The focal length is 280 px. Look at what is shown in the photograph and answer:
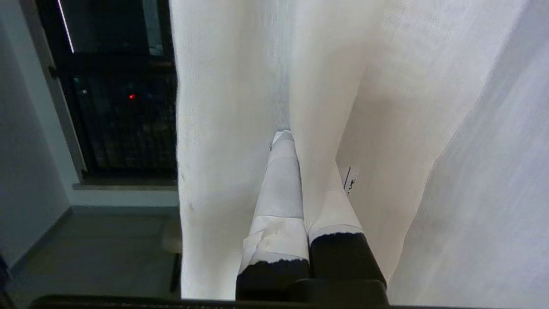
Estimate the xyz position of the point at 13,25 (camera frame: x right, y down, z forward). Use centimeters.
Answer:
(-145.0, -75.2, 153.4)

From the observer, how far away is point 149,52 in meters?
1.771

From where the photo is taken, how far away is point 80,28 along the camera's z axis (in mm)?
1678

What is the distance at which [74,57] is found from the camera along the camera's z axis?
1.743 m

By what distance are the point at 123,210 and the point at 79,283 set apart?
2.072ft

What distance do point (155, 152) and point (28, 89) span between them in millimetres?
830

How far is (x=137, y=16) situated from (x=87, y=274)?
162.2 cm

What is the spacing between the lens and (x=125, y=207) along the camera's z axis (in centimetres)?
220.5

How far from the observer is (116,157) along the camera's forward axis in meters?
2.133

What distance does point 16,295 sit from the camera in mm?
1584

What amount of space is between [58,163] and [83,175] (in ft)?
0.609

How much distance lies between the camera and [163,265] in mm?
1787

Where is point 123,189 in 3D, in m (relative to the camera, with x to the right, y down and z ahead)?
(-1.153, 0.231, 2.114)

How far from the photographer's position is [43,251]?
1849 millimetres

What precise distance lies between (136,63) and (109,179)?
0.932m

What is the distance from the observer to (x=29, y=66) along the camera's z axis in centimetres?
164.2

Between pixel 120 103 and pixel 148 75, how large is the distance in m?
0.296

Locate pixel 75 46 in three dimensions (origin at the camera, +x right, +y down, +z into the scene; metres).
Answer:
(-1.249, -0.716, 1.721)
